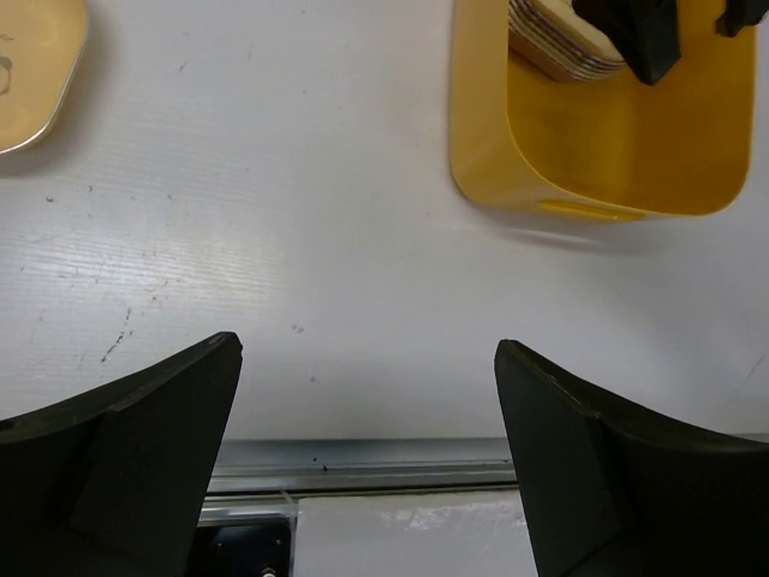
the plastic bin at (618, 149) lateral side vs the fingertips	Right.
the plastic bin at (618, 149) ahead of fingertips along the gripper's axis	309 millimetres.
